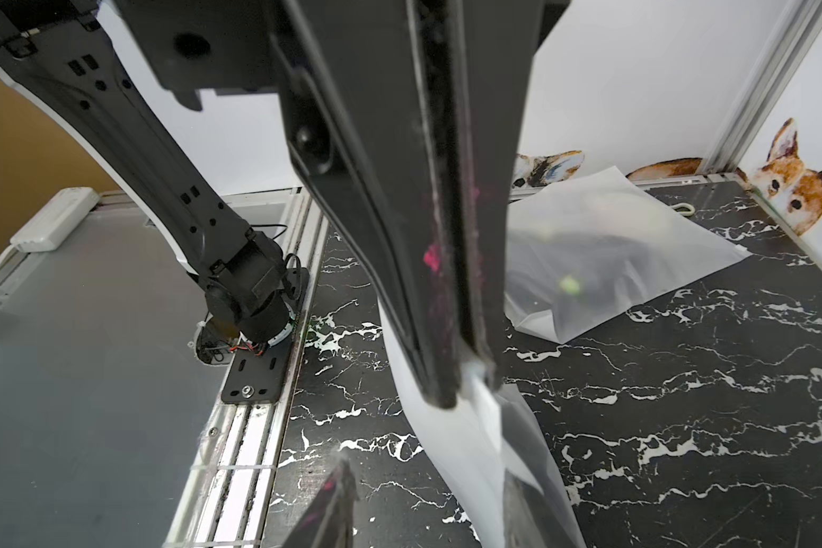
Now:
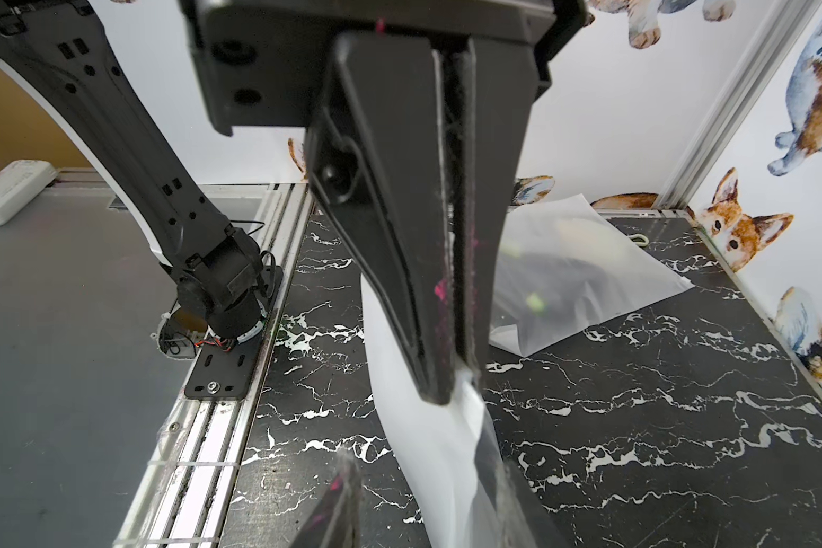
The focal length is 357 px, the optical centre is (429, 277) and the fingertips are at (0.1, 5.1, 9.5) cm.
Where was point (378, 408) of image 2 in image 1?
[403, 405]
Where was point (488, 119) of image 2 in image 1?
[478, 17]
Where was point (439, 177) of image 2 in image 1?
[417, 104]
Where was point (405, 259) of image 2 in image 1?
[384, 221]
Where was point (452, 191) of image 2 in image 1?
[437, 120]
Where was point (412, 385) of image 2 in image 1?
[414, 382]
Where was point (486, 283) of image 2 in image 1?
[495, 248]
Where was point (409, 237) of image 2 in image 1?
[385, 189]
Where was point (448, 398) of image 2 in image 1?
[453, 397]
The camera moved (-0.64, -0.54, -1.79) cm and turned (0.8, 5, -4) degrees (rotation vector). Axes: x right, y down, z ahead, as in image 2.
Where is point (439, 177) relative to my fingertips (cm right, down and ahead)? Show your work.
Same point in image 1: (417, 104)
Lens distortion: small
Corrected for the turn = (417, 104) rotated by (-0.8, -5, 4) degrees = (398, 108)
Parallax in y = 108 - 177 = -69 px
Pixels from centre = 108 - 277 = -169 px
Depth = (focal length * move down - pixels from centre * move ahead) / parallax = (357 * (-0.54) - (-169) * (-1.79)) / (-69) = (-192.78 - 302.51) / (-69) = -495.29 / (-69) = 7.2 cm
Right of the camera = (x - centre x) * depth / focal length = (439 - 429) * 7.2 / 357 = 0.2 cm
Down from the camera = (y - centre y) * depth / focal length = (177 - 277) * 7.2 / 357 = -2.0 cm
Offset = (right, down, depth) - fingertips = (0.2, -2.0, 7.2) - (0.1, 5.1, 9.5) = (0.1, -7.1, -2.3) cm
Between the fingers? no
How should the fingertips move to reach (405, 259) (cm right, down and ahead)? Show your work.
Same point in image 1: (384, 221)
Lens distortion: small
Corrected for the turn = (384, 221) rotated by (-0.8, -5, 4) degrees = (356, 221)
Parallax in x = 356 - 405 = -49 px
Pixels from centre = 356 - 429 = -73 px
Depth = (focal length * move right - pixels from centre * move ahead) / parallax = (357 * (-0.64) - (-73) * (-1.79)) / (-49) = (-228.48 - 130.67) / (-49) = -359.15 / (-49) = 7.3 cm
Right of the camera = (x - centre x) * depth / focal length = (405 - 429) * 7.3 / 357 = -0.5 cm
Down from the camera = (y - centre y) * depth / focal length = (259 - 277) * 7.3 / 357 = -0.4 cm
Offset = (right, down, depth) - fingertips = (-0.5, -0.4, 7.3) - (0.1, 5.1, 9.5) = (-0.6, -5.5, -2.2) cm
Between the fingers? no
